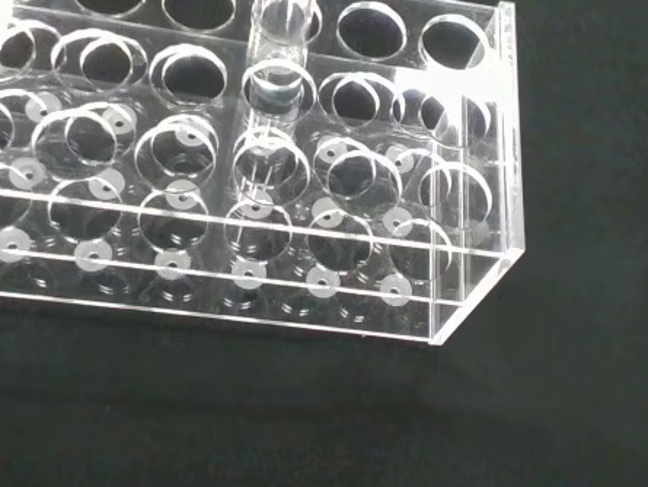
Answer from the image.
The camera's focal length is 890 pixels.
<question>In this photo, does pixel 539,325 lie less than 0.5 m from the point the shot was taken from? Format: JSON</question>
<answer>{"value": true}</answer>
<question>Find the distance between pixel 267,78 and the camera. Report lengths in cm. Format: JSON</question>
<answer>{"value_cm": 26.2}</answer>
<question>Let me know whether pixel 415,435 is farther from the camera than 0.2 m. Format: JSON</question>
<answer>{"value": true}</answer>
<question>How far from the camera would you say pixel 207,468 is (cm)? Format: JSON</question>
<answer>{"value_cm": 26.0}</answer>
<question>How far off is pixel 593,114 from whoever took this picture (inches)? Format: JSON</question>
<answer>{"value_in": 13.3}</answer>
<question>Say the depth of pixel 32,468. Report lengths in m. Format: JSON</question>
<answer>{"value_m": 0.253}</answer>
